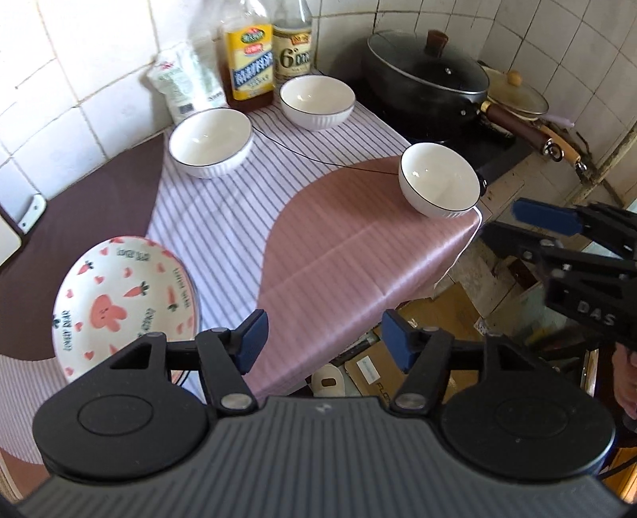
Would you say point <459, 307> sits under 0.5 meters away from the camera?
no
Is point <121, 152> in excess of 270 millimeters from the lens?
yes
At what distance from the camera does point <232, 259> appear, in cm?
35.5 centimeters
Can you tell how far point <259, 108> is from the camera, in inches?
19.2 inches
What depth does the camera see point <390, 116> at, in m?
0.507 meters
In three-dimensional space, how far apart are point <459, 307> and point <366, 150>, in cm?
93.3 centimeters
